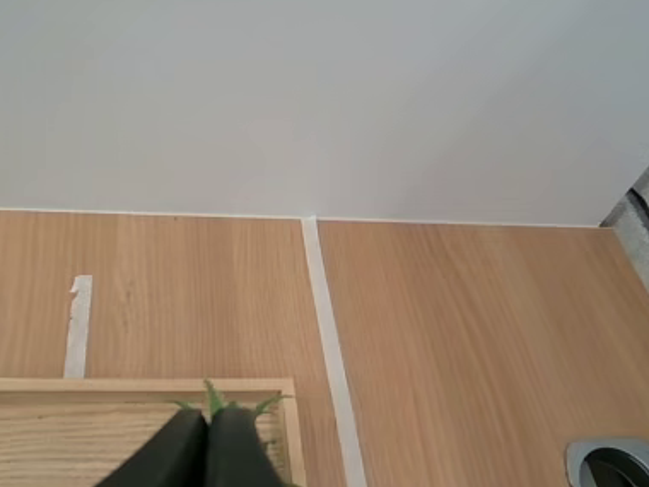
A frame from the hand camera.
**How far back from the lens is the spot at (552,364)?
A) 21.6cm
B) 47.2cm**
B

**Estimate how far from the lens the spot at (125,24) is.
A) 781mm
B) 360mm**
B

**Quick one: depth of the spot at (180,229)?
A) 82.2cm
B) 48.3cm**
B

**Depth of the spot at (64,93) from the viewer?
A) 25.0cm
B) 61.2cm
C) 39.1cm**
C

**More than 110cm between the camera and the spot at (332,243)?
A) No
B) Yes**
A

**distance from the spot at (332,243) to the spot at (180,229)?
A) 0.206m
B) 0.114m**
B

